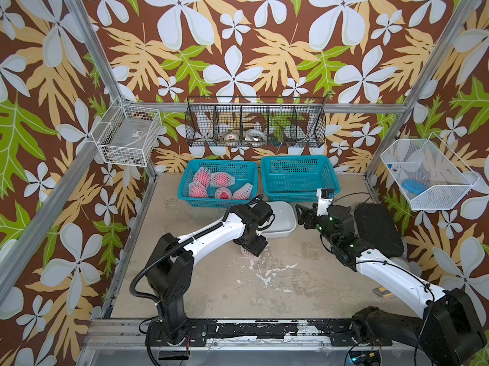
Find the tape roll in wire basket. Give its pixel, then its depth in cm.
(229, 136), 98.0 cm
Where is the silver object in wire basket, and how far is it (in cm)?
(255, 134), 100.8 cm
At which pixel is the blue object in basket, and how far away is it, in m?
(413, 186), 0.804 m
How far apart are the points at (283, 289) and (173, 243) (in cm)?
53.6
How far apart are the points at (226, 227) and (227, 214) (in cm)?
3.8
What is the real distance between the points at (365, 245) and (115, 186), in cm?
94.2
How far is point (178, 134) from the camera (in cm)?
106.9
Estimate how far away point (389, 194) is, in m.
1.103
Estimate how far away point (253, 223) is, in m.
0.620
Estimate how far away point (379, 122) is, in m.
1.026
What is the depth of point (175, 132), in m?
1.067
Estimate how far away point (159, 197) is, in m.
1.136
